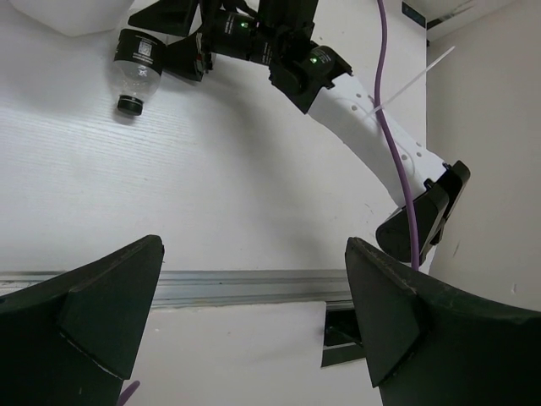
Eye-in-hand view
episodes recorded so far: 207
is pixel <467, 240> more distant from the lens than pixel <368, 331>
Yep.
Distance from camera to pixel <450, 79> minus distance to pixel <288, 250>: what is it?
Approx. 290 millimeters.
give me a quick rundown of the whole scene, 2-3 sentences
A wrist camera looks down on a pale work surface, with two dark gripper fingers in the lower corners. At the top, a black and white robot arm reaches in next to a small clear container with a dark cap. A metal rail runs across the lower part of the view.
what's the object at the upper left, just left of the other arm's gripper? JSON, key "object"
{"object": "small bottle"}
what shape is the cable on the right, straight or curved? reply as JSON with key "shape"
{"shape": "curved"}
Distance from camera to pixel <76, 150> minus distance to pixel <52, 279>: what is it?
Approx. 345 millimeters.
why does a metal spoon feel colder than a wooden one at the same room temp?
Metal conducts heat away from your hand faster than wood does.
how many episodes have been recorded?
207 episodes
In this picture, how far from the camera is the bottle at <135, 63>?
Approx. 434 millimeters.
